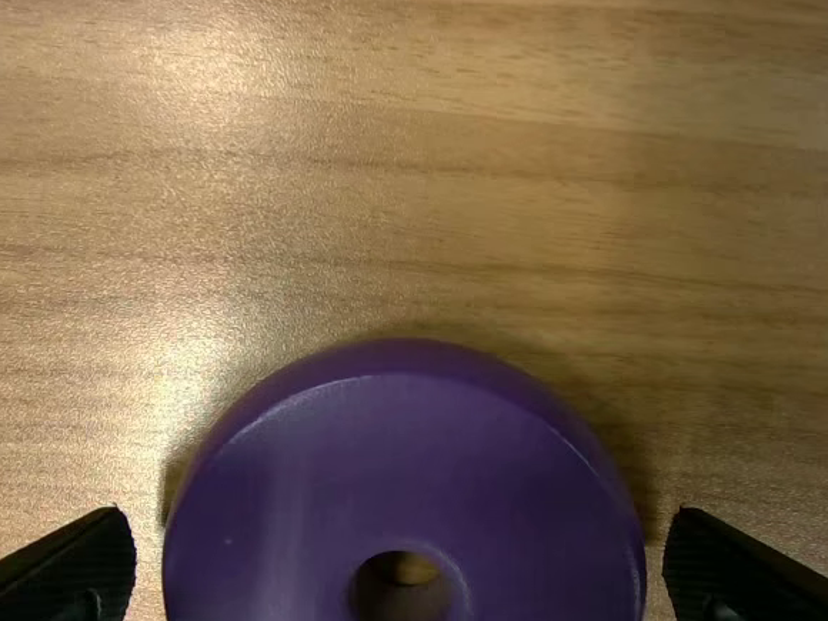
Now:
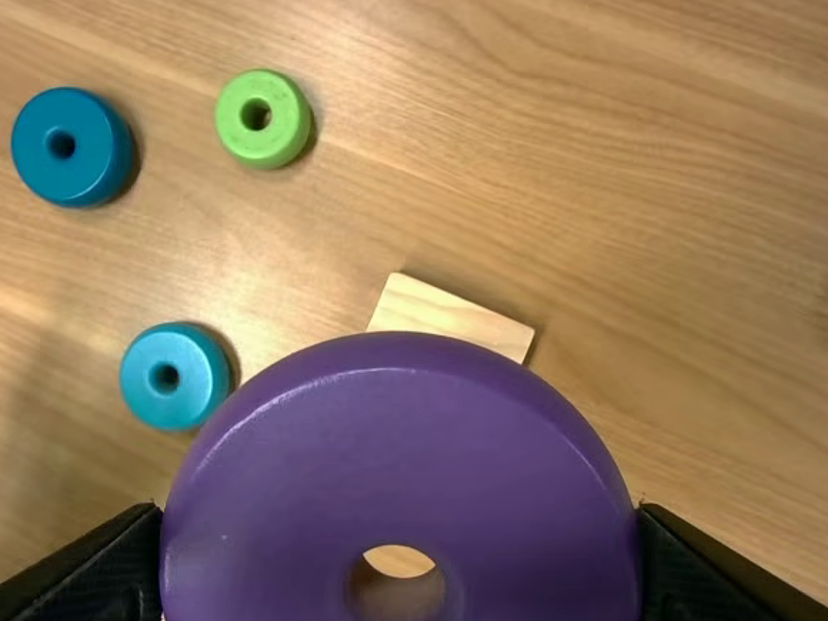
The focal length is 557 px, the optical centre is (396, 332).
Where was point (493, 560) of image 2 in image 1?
moved
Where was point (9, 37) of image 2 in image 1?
out of view
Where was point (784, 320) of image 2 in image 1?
out of view
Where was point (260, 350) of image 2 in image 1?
out of view
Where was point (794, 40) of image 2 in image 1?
out of view
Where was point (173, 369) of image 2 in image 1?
out of view
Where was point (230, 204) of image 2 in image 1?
out of view
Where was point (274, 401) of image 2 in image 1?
moved
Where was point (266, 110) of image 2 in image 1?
out of view
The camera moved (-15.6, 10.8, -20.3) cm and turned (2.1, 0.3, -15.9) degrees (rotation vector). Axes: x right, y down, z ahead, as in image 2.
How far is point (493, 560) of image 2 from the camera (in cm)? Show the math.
In image 1: it moved, so can't triangulate
Estimated depth ≈ 8.2 cm
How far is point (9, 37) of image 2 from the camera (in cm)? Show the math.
In image 1: out of view, so can't triangulate
Estimated depth ≈ 32.6 cm
